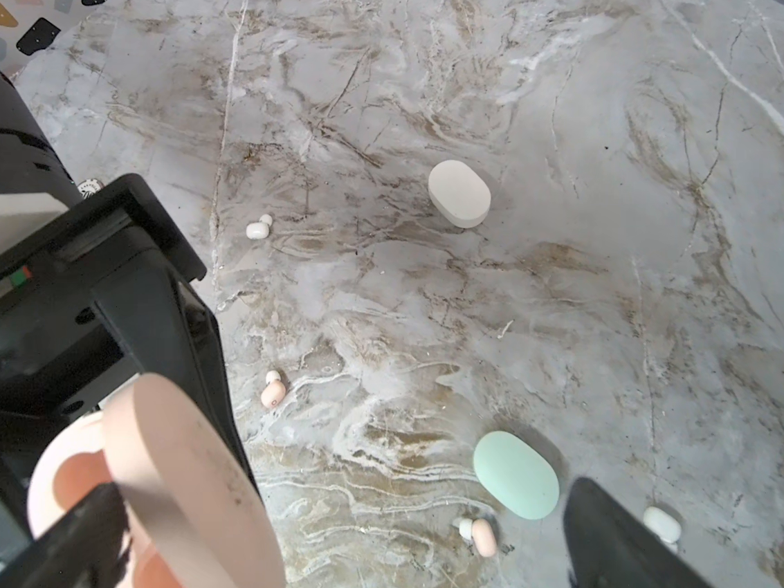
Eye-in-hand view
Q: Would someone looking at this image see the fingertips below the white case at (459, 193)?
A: yes
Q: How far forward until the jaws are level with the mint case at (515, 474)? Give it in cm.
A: 15.5 cm
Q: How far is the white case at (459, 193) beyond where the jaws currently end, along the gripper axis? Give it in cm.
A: 31.3 cm
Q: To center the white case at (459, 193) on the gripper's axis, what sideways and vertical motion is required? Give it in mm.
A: 103 mm to the right, then 59 mm down
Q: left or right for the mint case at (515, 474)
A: right
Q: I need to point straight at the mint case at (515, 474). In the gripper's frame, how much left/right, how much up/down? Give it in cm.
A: 12.0 cm to the right, then 19.2 cm down
